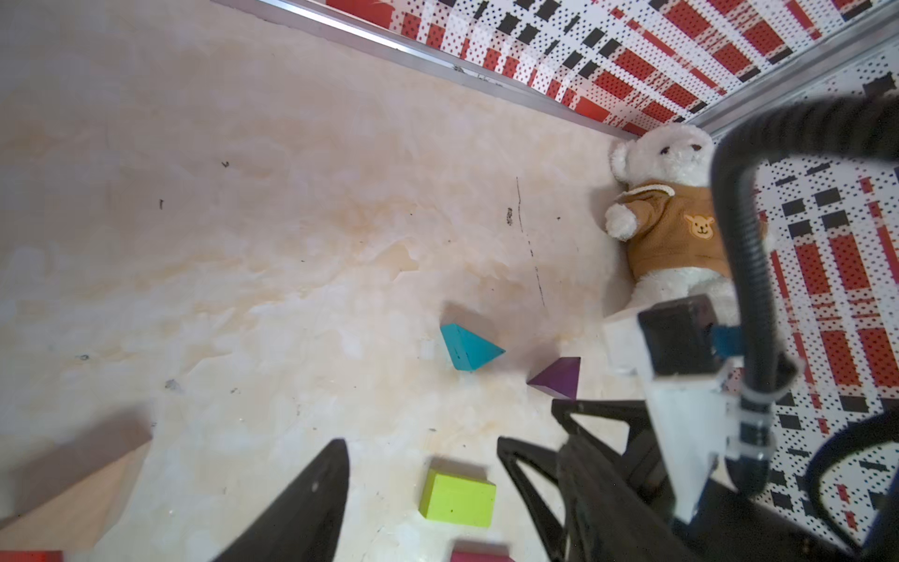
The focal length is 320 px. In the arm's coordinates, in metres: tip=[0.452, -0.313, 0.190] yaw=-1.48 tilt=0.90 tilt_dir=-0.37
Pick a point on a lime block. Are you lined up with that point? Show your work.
Lime block: pixel (457, 493)
Where the gripper would land if lowered vertically: (344, 414)
Error right in the image ≈ 0.091 m
Error up in the image ≈ -0.058 m
Image right, in the arm's axes = (cos(yaw), sin(yaw)) = (cos(-1.48), sin(-1.48)) = (0.091, -0.996)
Image up, in the arm's axes = (-sin(yaw), cos(yaw)) = (0.996, 0.091)
Move = error right × image right + error up × image up = 0.091 × (0.091, -0.996) + (-0.058) × (0.996, 0.091) = (-0.049, -0.096) m
Goal = tip + move = (0.452, -0.313) + (-0.049, -0.096) = (0.403, -0.409) m
Length of the move = √((-0.049)² + (-0.096)²) = 0.108 m
Lined up (within 0.02 m)? 0.108 ≥ 0.02, so no
